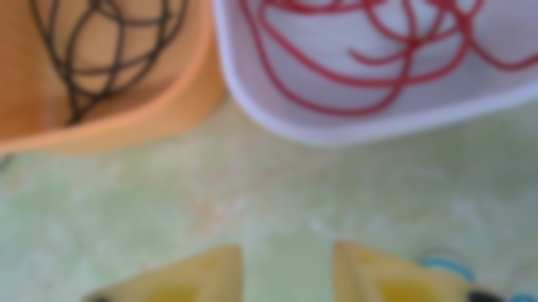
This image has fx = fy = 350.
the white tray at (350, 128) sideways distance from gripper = right 1 inch
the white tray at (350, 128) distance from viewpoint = 6 inches
